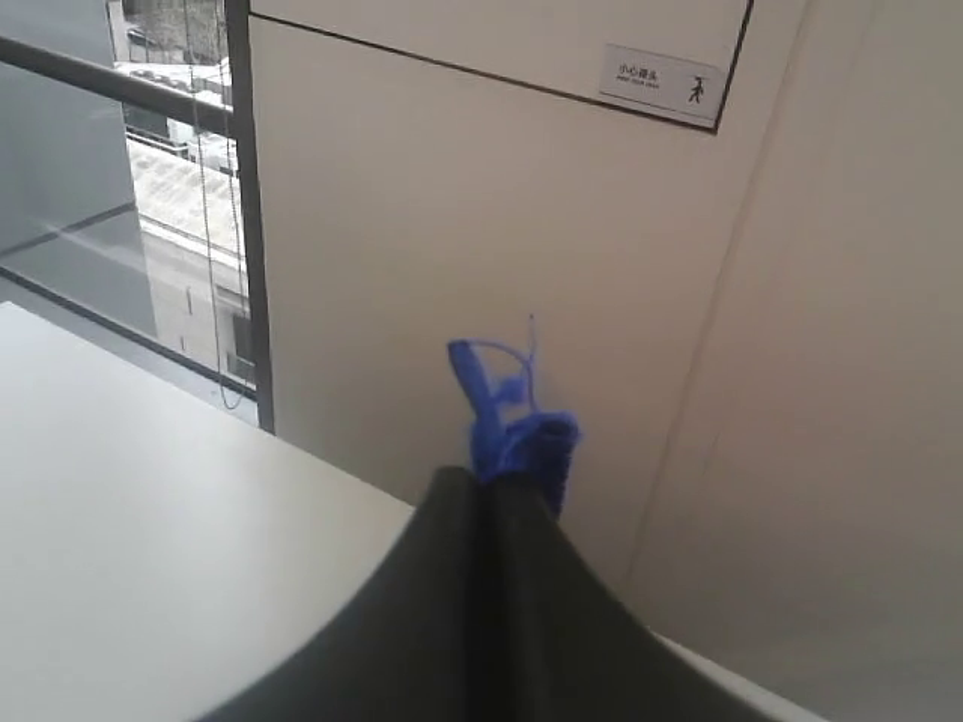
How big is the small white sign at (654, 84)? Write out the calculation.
Real span ≈ 14.9 cm
Edges: (602, 73), (721, 99)
Span in the image = √((721 - 602)² + (99 - 73)²) = 122 px
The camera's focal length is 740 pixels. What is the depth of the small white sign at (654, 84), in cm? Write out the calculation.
Distance = focal length × real span / span in the image = 740 × 14.9 / 122 = 90.4 cm
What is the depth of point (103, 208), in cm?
241.7
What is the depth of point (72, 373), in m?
1.005
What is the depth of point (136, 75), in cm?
170.7
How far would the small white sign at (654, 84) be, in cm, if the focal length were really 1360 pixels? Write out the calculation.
Distance = focal length × real span / span in the image = 1360 × 14.9 / 122 = 166.1 cm
